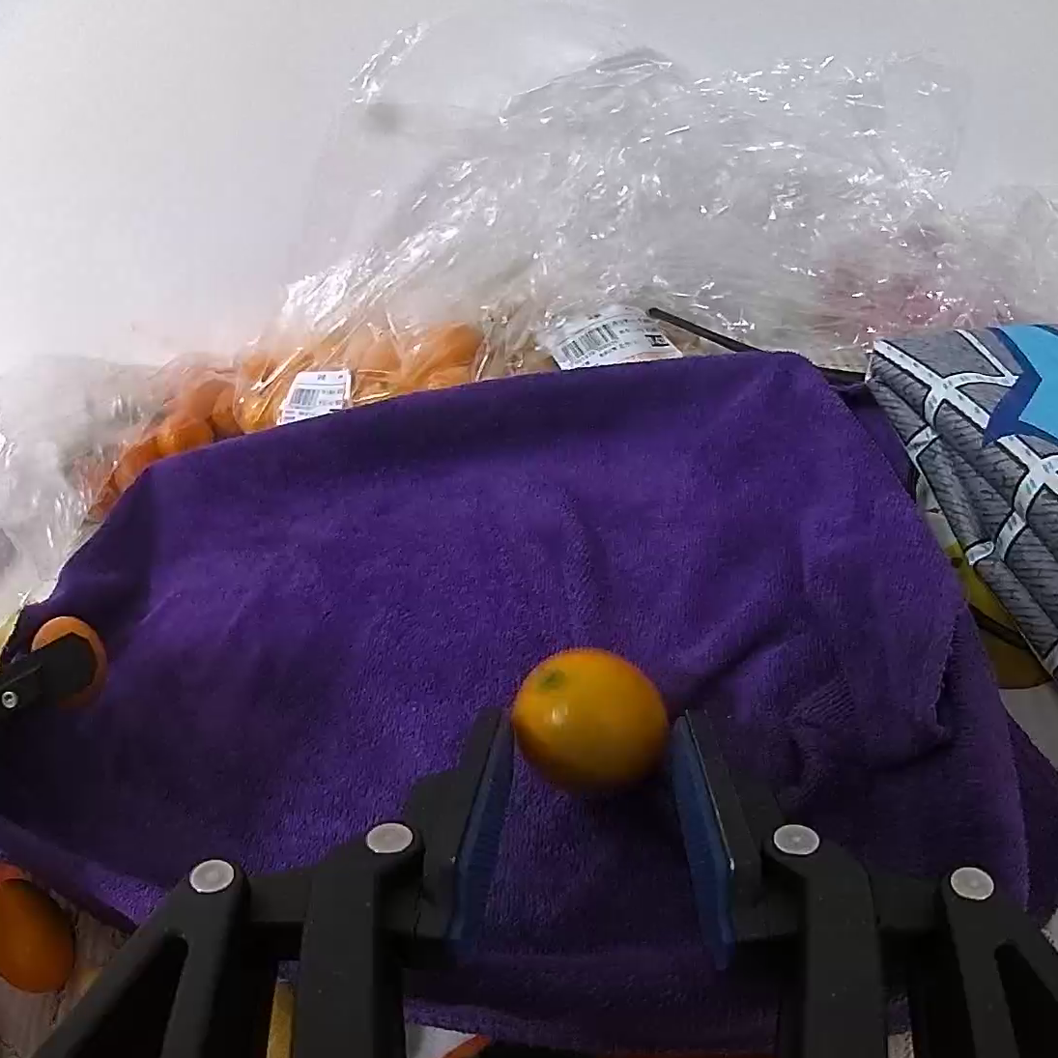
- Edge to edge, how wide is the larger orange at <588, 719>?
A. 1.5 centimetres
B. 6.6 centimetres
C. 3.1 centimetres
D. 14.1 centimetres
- C.
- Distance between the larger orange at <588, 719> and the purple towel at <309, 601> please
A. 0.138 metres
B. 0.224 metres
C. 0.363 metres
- A.
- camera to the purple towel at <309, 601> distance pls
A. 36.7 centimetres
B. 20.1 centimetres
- B.
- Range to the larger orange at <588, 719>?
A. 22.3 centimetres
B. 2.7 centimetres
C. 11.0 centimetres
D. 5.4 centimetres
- C.
